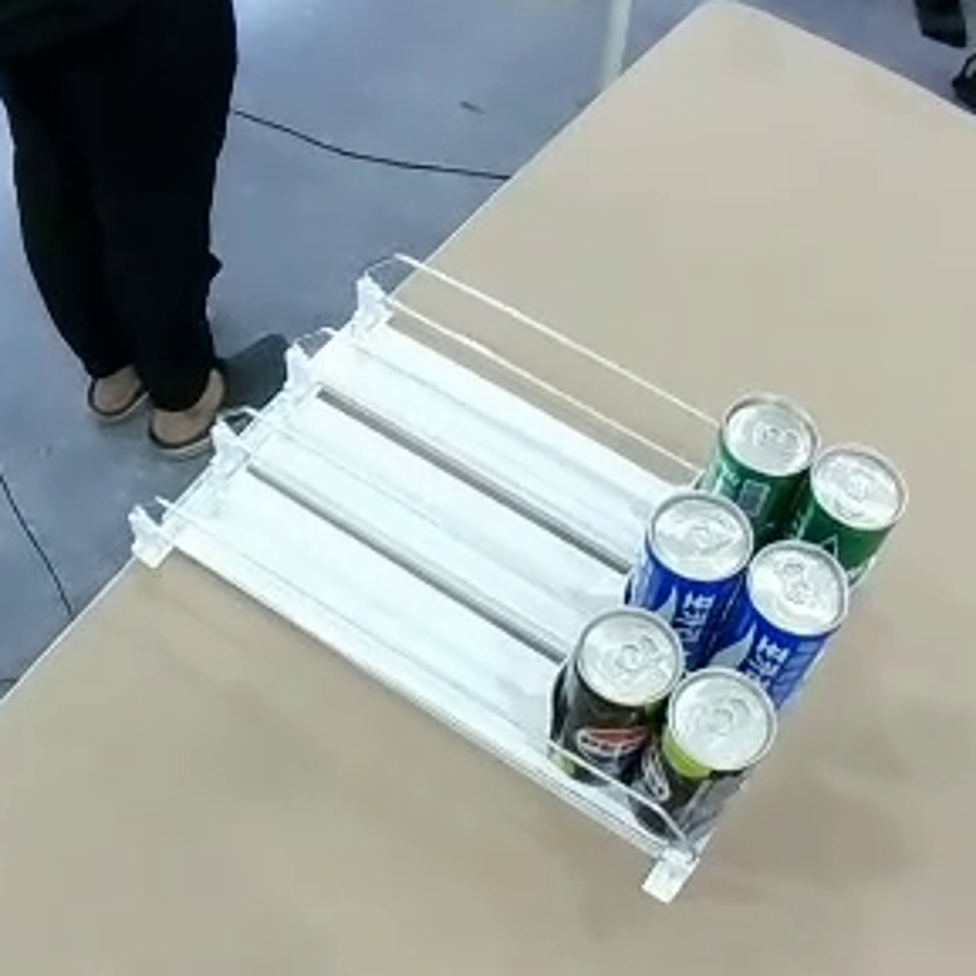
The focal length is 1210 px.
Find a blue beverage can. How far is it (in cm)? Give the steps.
Position in the image: (791, 606)
Edges: (742, 591), (825, 643)
Apparent size = sqrt((825 - 742)**2 + (643 - 591)**2) = 98 px
Real size ~ 4.7 cm
Distance from the camera = focal length * real size / apparent size = 1210 * 4.7 / 98 = 58.0 cm
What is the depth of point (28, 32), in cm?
102.9
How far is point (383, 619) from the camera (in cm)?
70.7
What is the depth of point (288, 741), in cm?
67.6
